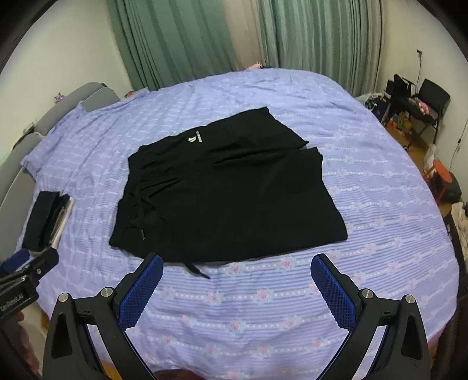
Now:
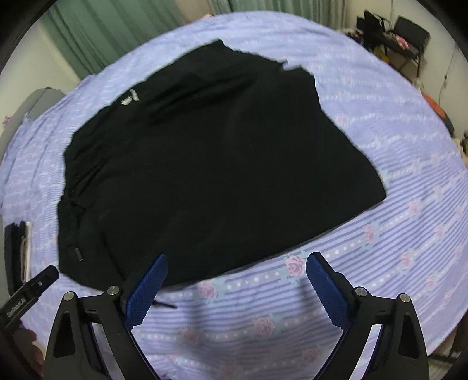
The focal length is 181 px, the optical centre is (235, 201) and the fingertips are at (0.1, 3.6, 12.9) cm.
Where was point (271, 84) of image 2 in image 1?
[293, 160]
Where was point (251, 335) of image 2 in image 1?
[254, 300]
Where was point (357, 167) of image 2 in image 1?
[332, 219]
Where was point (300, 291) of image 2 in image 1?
[287, 277]
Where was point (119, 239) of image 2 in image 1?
[183, 231]
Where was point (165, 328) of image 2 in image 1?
[197, 290]
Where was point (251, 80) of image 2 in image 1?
[282, 154]
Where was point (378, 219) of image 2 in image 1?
[340, 249]
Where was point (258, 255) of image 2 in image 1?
[265, 252]
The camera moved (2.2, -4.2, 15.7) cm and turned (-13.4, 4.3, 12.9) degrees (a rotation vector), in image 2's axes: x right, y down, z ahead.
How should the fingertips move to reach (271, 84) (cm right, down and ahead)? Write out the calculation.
Same point in image 1: (293, 160)
Lens distortion: too large to triangulate
Depth ≈ 23.3 cm
Right of the camera ≈ 5.5 cm
Down from the camera ≈ -18.0 cm
From the fingertips = (right, down, depth) − fingertips = (5.5, -18.0, 23.3) − (0.1, 3.6, 12.9) = (5.4, -21.6, 10.4) cm
Is that point where the fingertips would close? no
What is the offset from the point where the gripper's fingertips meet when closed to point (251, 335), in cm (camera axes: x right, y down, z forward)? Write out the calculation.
Same point in image 1: (254, 300)
Lens distortion: too large to triangulate
Depth ≈ 13.6 cm
Right of the camera ≈ 1.5 cm
Down from the camera ≈ 12.7 cm
From the fingertips = (right, down, depth) − fingertips = (1.5, 12.7, 13.6) − (0.1, 3.6, 12.9) = (1.4, 9.1, 0.7) cm
Is that point where the fingertips would close? no
